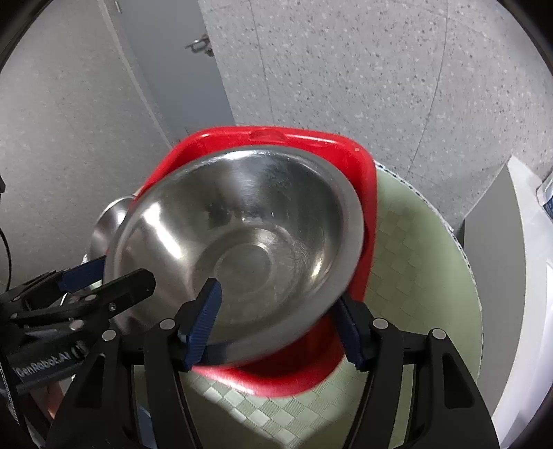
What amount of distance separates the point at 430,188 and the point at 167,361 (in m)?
0.894

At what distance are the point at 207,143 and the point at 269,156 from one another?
10.0 cm

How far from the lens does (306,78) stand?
59.5cm

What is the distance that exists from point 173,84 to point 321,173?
55.03 inches

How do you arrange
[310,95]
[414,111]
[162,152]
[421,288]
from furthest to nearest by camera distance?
1. [162,152]
2. [310,95]
3. [414,111]
4. [421,288]

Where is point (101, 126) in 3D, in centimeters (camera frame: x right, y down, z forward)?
(-121.6, -72.6, 102.7)

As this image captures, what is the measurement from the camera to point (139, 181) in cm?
155.2

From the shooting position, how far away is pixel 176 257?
17.9 cm

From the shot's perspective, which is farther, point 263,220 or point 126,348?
point 263,220

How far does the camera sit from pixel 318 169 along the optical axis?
0.497 feet

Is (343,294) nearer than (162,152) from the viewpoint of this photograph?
Yes

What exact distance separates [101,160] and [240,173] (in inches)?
65.20

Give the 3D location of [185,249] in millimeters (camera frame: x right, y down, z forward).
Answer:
(-80, 19, 185)

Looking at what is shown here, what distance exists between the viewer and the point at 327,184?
14.4cm

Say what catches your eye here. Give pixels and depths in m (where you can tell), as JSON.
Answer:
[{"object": "white counter", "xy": [525, 276]}, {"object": "red tub", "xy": [277, 138], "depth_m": 0.196}]

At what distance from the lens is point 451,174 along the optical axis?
0.544m

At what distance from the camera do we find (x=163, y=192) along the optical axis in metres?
0.173

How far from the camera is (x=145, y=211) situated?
16.5cm
